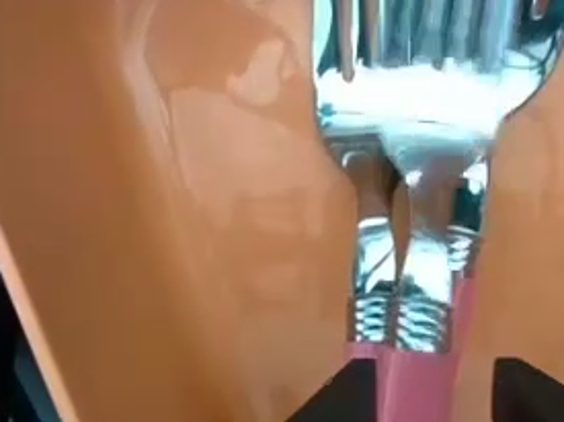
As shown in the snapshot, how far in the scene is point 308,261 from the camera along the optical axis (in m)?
0.161

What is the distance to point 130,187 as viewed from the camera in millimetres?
158

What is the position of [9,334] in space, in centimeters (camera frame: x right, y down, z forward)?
(-5.9, 2.8, 15.3)

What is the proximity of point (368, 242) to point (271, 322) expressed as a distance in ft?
0.115

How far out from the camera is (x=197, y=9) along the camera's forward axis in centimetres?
15.7

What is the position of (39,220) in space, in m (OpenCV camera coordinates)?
(-0.043, 0.002, 0.126)

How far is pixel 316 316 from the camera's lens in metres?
0.163

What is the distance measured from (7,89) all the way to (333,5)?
0.067m

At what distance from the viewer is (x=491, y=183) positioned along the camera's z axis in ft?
0.506

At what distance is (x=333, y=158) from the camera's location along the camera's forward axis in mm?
152

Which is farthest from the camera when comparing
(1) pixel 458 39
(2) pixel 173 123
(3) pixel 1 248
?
(2) pixel 173 123

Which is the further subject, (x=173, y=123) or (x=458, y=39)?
(x=173, y=123)

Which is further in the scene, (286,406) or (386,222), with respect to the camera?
(286,406)

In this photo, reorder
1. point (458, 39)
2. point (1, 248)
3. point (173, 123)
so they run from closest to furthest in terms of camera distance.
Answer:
1. point (1, 248)
2. point (458, 39)
3. point (173, 123)

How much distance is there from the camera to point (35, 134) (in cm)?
13.5

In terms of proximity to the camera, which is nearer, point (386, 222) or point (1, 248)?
point (1, 248)

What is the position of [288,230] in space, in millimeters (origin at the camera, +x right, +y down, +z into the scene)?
(2, 5, 161)

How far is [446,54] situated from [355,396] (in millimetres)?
85

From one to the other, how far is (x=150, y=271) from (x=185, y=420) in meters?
0.035

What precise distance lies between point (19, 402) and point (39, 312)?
5.7 centimetres

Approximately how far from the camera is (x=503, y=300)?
6.11 inches

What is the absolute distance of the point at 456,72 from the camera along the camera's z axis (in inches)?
5.63
